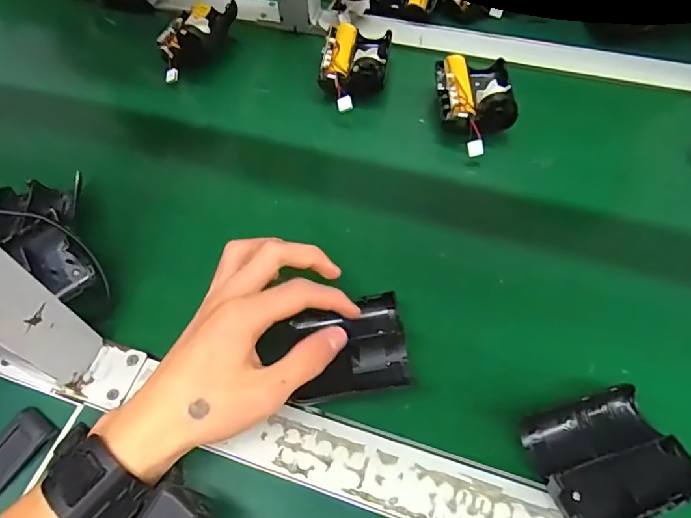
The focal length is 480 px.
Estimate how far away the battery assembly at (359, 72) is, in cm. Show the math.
Edges: (354, 25), (340, 112)
Real span ~ 8.9 cm
Apparent span = sqrt((354 - 340)**2 + (112 - 25)**2) = 88 px
Depth = focal length * real span / apparent span = 480 * 8.9 / 88 = 48.5 cm
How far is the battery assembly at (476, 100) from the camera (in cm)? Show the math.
Edges: (471, 67), (471, 158)
Real span ~ 8.5 cm
Apparent span = 158 - 67 = 91 px
Depth = focal length * real span / apparent span = 480 * 8.5 / 91 = 44.8 cm
